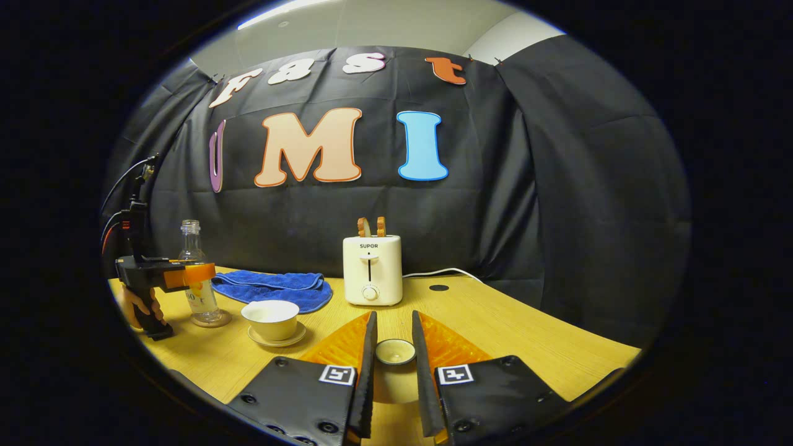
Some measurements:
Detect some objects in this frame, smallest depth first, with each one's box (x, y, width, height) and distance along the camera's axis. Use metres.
white toaster: [343, 235, 59, 71], 0.403 m
blue towel: [211, 270, 121, 43], 0.453 m
orange letter: [255, 108, 107, 79], 0.598 m
blue letter: [396, 111, 53, 70], 0.639 m

